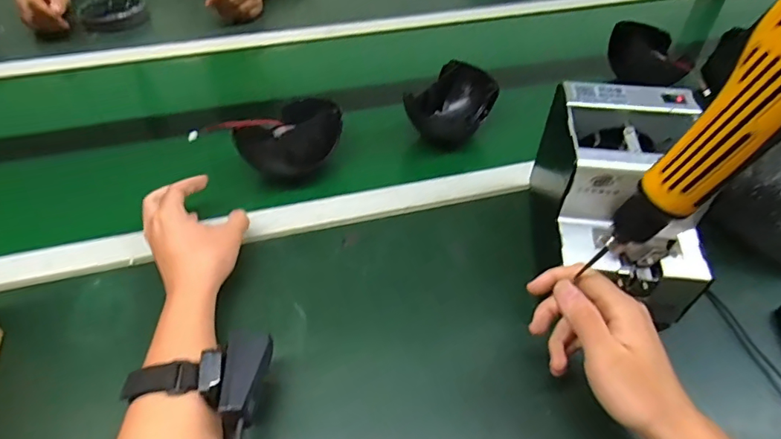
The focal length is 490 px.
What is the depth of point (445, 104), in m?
0.62
